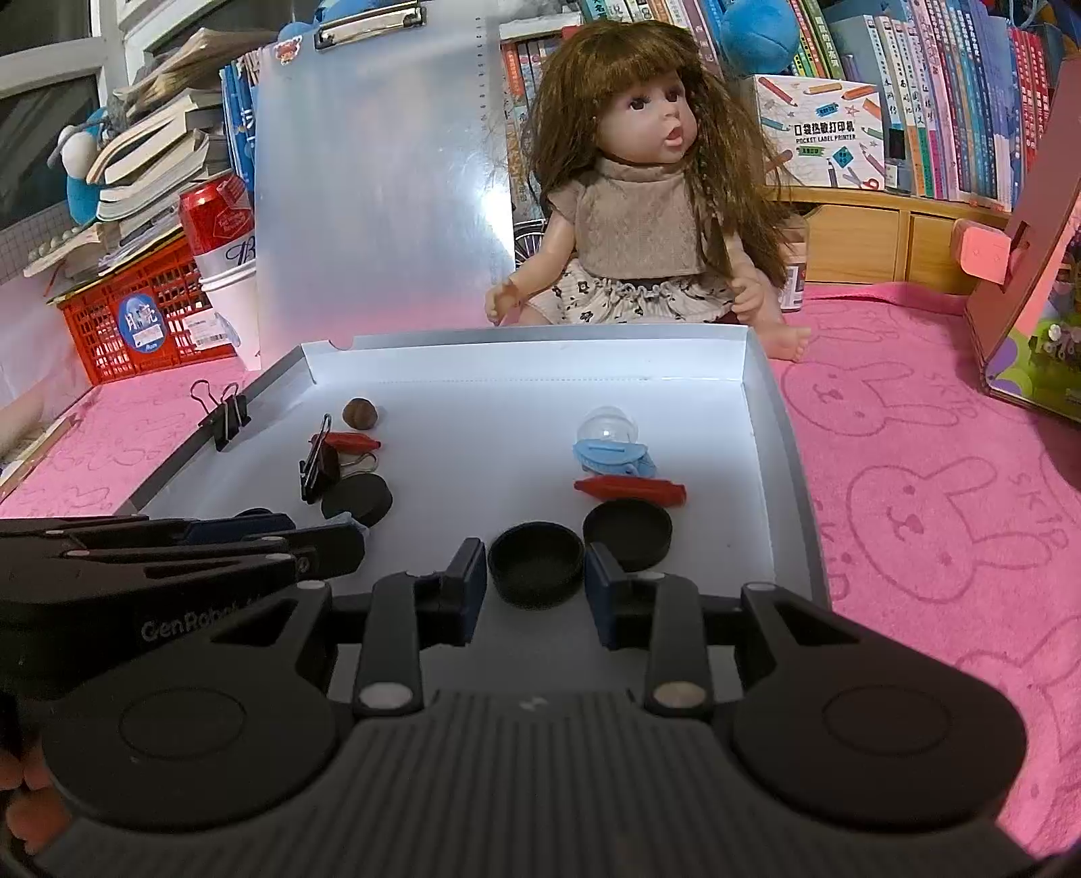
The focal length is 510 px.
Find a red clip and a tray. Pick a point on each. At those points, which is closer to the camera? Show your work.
Red clip: pixel (662, 492), depth ≈ 19.4 cm
Tray: pixel (482, 416), depth ≈ 26.9 cm
Comparison: 19.4 < 26.9
Closer to the camera: red clip
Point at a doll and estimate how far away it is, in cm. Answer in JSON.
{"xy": [643, 150], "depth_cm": 27.2}
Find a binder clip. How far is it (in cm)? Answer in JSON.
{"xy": [227, 416], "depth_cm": 26.5}
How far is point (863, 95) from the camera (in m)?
0.280
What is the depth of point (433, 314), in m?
0.369
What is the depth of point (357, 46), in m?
0.319
